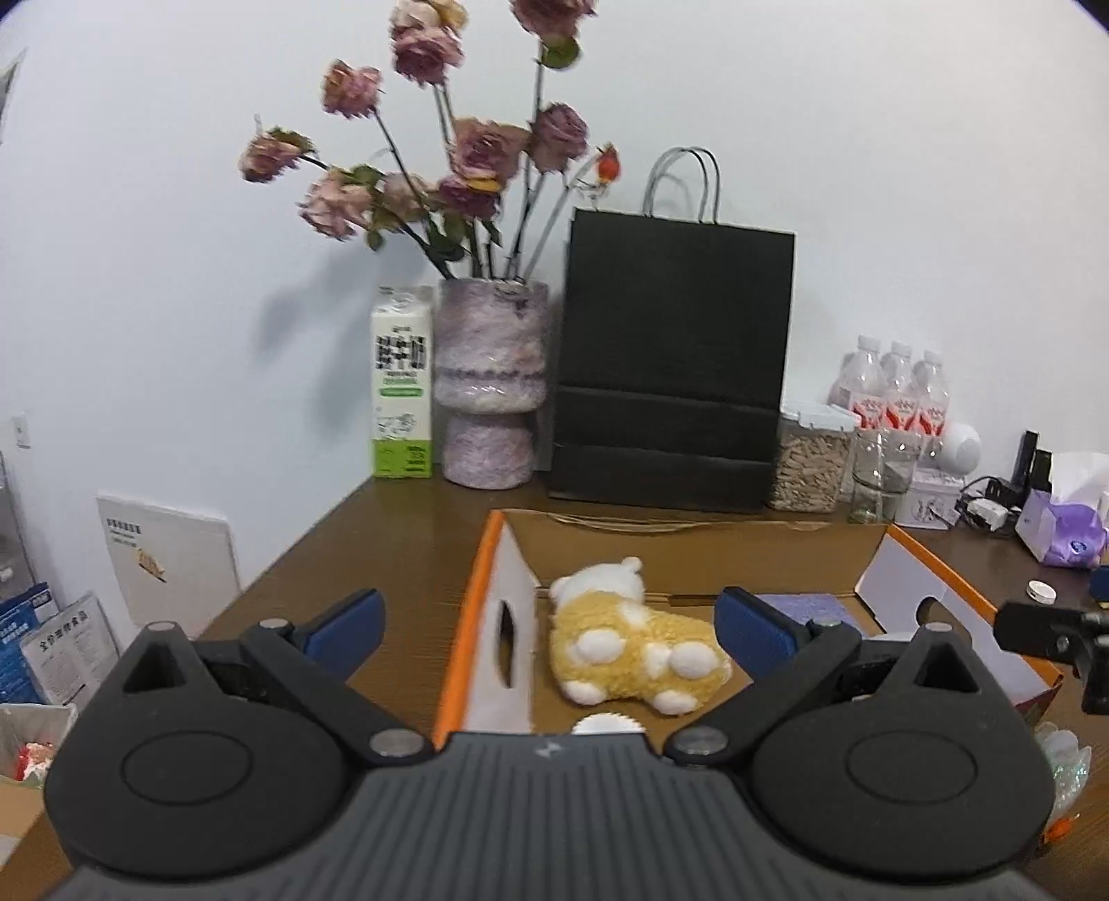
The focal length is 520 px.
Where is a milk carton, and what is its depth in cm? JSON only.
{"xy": [402, 314], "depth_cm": 57.0}
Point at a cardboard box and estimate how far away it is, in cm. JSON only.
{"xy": [498, 686], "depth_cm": 22.9}
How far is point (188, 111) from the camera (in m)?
0.574
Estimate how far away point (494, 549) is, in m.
0.314
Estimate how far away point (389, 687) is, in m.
0.280
